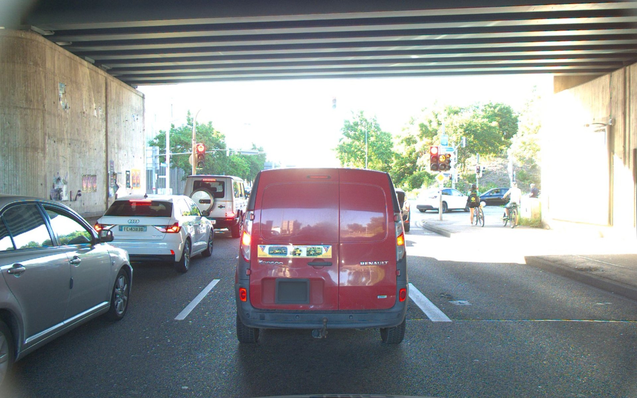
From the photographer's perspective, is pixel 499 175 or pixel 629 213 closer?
pixel 629 213

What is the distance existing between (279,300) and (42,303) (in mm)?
1988

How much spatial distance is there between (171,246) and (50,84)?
599 centimetres

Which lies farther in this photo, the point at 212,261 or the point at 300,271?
the point at 212,261

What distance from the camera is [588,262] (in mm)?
10798

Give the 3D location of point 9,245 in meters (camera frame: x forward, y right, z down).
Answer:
(4.66, -2.73, 0.42)

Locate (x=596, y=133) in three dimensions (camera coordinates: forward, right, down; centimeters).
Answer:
(1603, 816, -177)

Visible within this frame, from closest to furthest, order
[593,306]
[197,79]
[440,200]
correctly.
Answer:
[593,306] → [197,79] → [440,200]

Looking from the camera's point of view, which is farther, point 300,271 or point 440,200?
point 440,200

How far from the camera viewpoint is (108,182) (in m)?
16.5

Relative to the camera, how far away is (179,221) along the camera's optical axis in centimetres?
998

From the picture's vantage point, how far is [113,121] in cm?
1693

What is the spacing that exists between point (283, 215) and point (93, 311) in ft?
7.37

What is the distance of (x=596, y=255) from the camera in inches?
466

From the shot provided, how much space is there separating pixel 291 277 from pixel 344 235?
24.7 inches

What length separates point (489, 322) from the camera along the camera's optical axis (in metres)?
6.56

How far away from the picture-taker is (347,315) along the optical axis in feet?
16.2

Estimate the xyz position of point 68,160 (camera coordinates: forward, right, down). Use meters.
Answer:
(13.77, -6.55, -0.86)

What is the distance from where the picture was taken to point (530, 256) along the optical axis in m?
12.1

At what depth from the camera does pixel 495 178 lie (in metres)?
67.8

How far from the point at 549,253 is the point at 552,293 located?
4.18m

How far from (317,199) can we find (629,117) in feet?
42.3

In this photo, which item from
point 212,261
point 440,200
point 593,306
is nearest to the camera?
point 593,306
